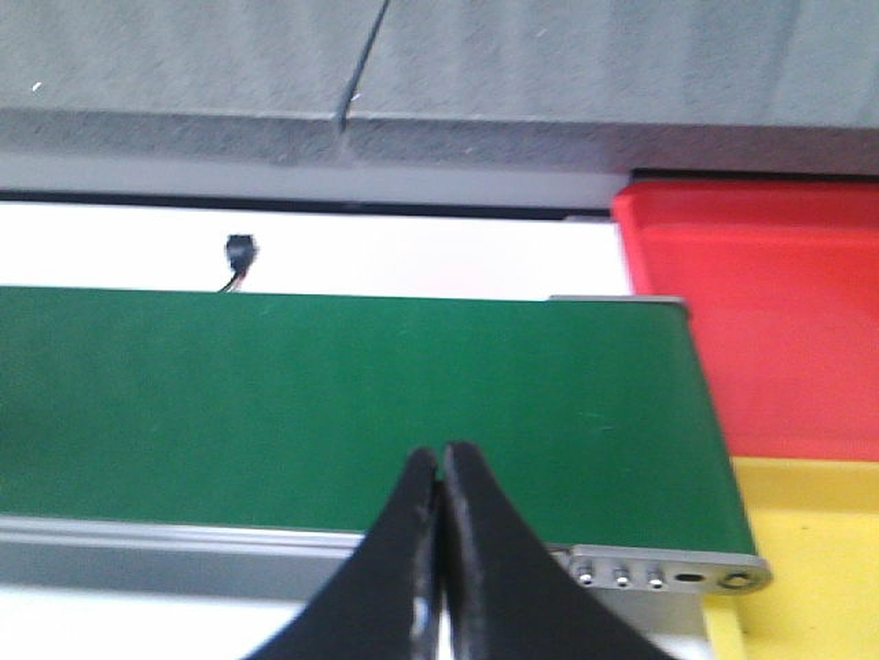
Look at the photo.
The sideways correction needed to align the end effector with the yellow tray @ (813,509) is 19.6cm right.
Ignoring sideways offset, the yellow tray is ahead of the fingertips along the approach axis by 20.6cm.
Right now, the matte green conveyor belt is 24.9cm from the gripper tips.
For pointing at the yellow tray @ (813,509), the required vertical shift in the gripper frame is down.
